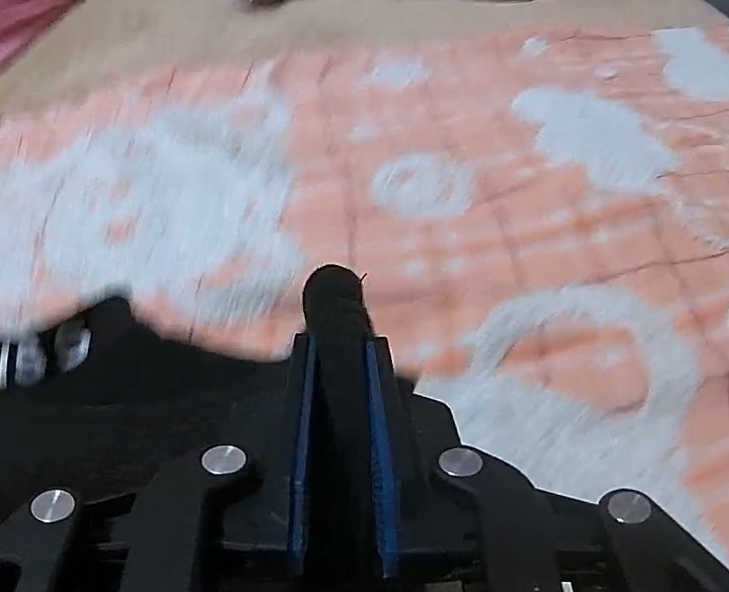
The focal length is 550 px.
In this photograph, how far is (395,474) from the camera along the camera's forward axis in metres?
0.08

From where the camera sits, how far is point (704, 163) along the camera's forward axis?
0.974 feet

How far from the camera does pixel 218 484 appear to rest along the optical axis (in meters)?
0.07

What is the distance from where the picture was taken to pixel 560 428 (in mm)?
199

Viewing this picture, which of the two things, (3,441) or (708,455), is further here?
(3,441)

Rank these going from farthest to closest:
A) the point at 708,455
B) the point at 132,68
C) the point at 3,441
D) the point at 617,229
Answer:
the point at 132,68 > the point at 617,229 > the point at 3,441 > the point at 708,455

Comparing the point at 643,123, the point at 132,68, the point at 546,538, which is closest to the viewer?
the point at 546,538

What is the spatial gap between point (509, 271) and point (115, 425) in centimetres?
19.2

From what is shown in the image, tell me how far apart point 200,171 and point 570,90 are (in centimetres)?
28.3

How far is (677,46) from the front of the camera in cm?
41.7

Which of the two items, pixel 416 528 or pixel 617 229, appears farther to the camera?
pixel 617 229

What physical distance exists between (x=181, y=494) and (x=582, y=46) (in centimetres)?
50.1

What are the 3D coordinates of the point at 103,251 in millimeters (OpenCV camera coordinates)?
(-162, -24, 316)

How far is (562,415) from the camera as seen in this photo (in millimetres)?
203

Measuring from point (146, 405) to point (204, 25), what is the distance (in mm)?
594

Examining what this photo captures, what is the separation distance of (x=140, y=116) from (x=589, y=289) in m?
0.39

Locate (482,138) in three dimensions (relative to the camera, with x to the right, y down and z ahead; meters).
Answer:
(0.079, -0.103, 0.349)

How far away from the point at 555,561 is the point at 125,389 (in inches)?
8.15

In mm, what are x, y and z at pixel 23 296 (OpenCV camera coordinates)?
(-210, 6, 296)

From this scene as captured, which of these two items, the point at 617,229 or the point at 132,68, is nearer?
the point at 617,229

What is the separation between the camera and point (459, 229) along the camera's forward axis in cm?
28.7

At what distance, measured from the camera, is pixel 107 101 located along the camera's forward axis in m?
0.48

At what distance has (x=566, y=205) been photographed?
0.29m
